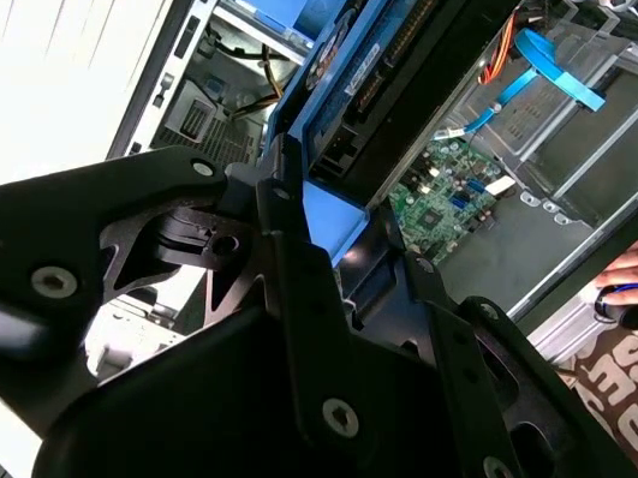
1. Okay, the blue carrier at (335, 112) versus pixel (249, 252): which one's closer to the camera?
Pixel (249, 252).
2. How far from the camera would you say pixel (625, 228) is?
About 35.3 centimetres.
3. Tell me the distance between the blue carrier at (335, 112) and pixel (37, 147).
About 46.3 centimetres.
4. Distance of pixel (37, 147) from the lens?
About 48.5 centimetres.
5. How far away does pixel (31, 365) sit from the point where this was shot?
About 6.5 centimetres.
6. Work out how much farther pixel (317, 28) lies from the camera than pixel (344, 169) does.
About 13.4 centimetres.
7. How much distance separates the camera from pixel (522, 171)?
About 35.5 centimetres.
